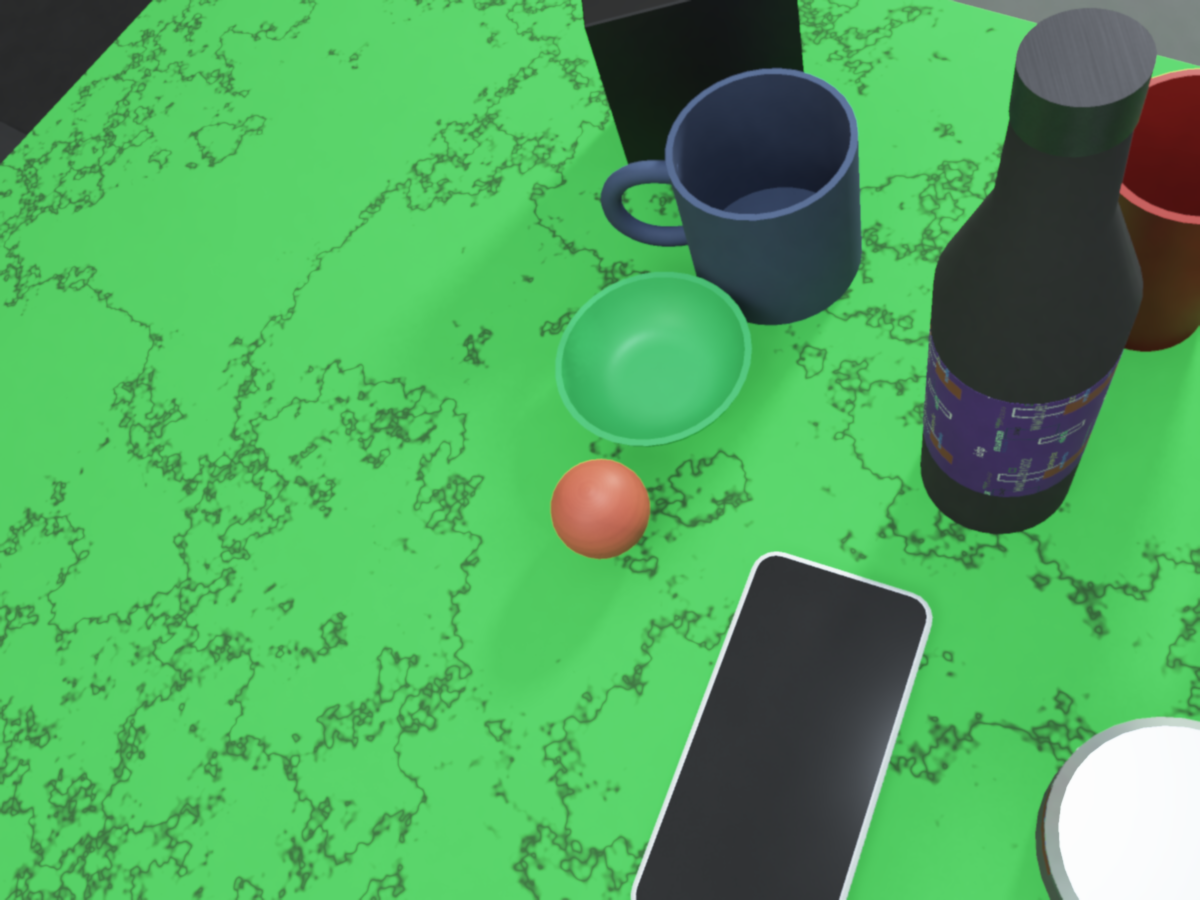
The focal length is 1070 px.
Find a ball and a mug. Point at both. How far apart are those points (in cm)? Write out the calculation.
Ball: at (600, 509), depth ≈ 43.7 cm
Mug: at (759, 170), depth ≈ 51.9 cm
Gap across the image ≈ 17.8 cm
Depth gap = 51.9 - 43.7 = 8.2 cm
Straight-line distance = √(gap across the image² + depth gap²) = √(17.8² + 8.2²) = 19.6 cm
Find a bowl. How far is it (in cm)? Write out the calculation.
Position in the image: (653, 359)
Edge pixels: (556, 359), (750, 359)
Apparent span = 750 - 556 = 194 px
Physical span ≈ 8.9 cm
Depth = focal length × physical span / apparent span = 1070 × 8.9 / 194 = 49.1 cm
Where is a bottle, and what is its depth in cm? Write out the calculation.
Position in the image: (1038, 281)
Edge pixels: (953, 236), (1139, 306)
Apparent span = √((1139 - 953)² + (306 - 236)²) = 199 px
Physical span ≈ 5.7 cm
Depth = focal length × physical span / apparent span = 1070 × 5.7 / 199 = 30.6 cm
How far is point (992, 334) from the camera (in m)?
0.31
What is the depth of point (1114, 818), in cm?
35.2
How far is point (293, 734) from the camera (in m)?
0.47
